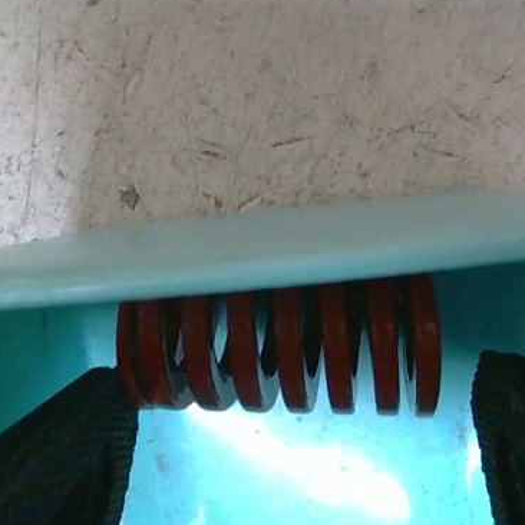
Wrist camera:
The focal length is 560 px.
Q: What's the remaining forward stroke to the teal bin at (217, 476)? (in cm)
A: 0.9 centimetres
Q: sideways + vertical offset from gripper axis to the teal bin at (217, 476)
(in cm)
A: left 1.7 centimetres, down 3.7 centimetres
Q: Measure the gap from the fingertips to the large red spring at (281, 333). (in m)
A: 0.013 metres
